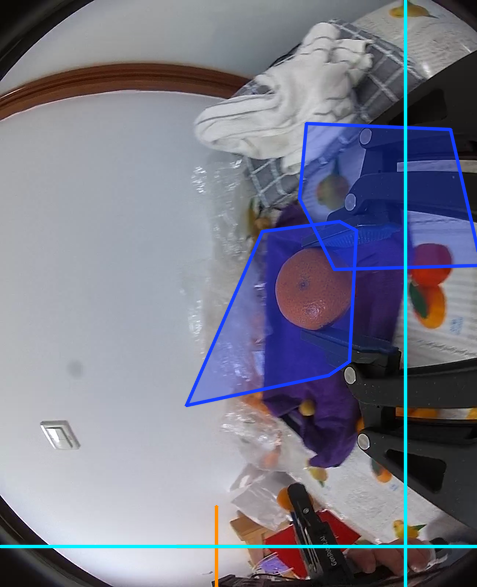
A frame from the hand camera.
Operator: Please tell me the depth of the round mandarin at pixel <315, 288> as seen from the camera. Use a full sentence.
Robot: In this image, the depth of the round mandarin at pixel <315, 288> is roughly 100 mm.
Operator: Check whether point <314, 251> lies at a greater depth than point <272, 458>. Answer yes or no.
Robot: No.
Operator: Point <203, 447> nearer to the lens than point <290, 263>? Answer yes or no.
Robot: No.
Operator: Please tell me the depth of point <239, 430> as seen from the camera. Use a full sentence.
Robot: Seen from the camera, point <239, 430> lies at a depth of 430 mm.
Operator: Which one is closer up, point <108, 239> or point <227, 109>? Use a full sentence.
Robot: Of point <227, 109> and point <108, 239>, the one nearer the lens is point <227, 109>.
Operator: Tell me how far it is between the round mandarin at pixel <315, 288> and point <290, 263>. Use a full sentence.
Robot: From the round mandarin at pixel <315, 288> to point <290, 263> it is 19 mm.
